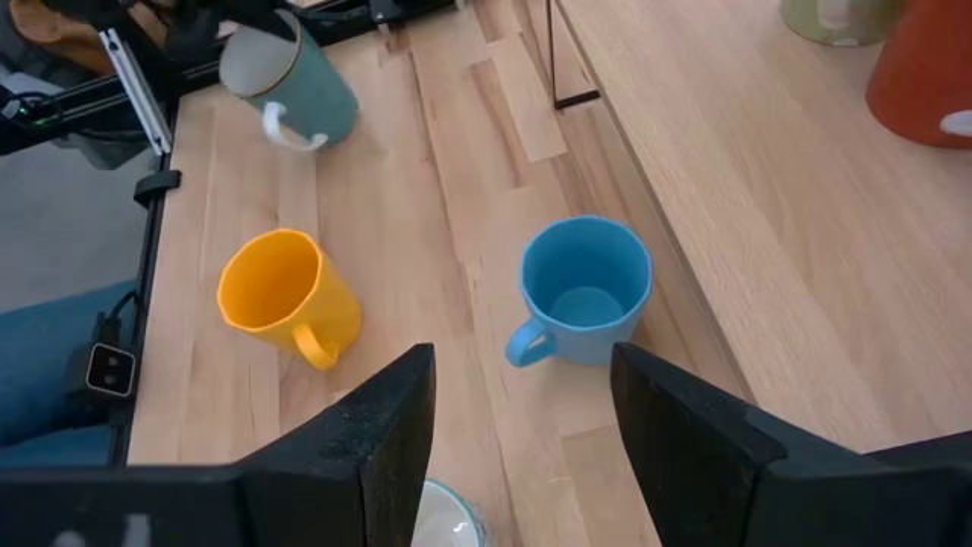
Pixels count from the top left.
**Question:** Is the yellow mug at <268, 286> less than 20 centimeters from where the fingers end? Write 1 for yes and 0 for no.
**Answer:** 0

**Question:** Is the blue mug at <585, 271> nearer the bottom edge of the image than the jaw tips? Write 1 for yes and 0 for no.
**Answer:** 0

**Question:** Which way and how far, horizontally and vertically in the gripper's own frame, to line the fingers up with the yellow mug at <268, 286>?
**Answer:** 19.4 centimeters to the left; 9.9 centimeters down

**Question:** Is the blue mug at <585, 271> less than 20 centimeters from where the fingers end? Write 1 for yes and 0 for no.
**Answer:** 0

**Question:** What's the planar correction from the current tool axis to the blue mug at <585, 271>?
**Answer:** 7.3 centimeters to the right; 7.8 centimeters down

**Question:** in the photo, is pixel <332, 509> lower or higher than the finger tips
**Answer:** lower

